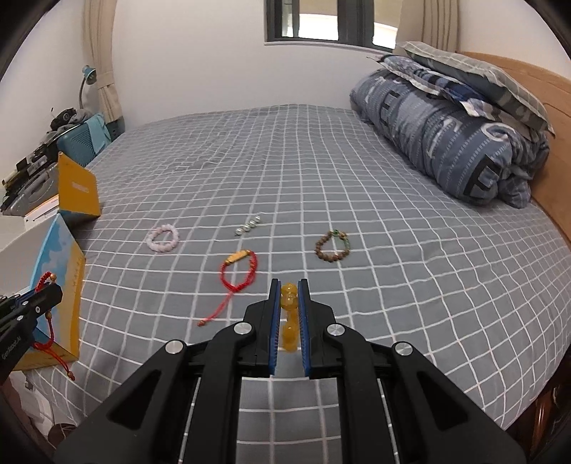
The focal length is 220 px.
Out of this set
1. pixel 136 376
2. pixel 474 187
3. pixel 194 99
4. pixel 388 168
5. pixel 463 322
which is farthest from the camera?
pixel 194 99

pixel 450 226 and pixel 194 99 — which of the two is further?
pixel 194 99

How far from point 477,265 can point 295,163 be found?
0.533 metres

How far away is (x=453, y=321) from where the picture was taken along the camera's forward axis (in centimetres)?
22.2

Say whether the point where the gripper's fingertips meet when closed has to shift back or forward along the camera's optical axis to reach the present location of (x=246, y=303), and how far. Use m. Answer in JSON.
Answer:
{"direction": "forward", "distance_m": 0.132}

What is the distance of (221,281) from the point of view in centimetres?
28.4

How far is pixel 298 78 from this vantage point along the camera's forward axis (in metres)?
0.950

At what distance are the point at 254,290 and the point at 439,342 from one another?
0.252 metres

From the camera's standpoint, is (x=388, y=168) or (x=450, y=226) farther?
(x=388, y=168)

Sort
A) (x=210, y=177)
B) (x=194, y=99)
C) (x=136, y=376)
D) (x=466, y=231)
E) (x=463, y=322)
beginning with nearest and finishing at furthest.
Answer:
(x=136, y=376) → (x=463, y=322) → (x=466, y=231) → (x=210, y=177) → (x=194, y=99)

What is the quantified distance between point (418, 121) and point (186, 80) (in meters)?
1.155

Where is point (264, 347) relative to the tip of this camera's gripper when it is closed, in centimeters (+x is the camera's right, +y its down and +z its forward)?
(-1.0, 0.2, -6.3)

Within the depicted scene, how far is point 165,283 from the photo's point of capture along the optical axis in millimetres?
276

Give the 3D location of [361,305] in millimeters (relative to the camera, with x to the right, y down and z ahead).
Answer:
(88, 93, 260)

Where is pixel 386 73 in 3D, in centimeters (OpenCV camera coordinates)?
(43.3, -72.9, 74.5)

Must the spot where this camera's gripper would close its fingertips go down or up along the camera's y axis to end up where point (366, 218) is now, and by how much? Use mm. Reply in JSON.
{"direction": "up", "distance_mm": 61}

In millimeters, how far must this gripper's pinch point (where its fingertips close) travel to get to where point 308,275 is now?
171

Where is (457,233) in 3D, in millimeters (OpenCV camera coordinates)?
(325, 3, 343)

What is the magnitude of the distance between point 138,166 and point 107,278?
584 mm

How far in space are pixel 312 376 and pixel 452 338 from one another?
0.264 m

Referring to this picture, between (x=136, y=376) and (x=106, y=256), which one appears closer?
(x=136, y=376)

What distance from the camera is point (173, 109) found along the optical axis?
3.288 ft

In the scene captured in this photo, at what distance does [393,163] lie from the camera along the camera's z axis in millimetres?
651

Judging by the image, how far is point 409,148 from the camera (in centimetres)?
60.0

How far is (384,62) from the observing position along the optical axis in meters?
0.682

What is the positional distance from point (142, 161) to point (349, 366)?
948 millimetres

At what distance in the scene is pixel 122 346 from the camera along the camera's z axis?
19.1cm
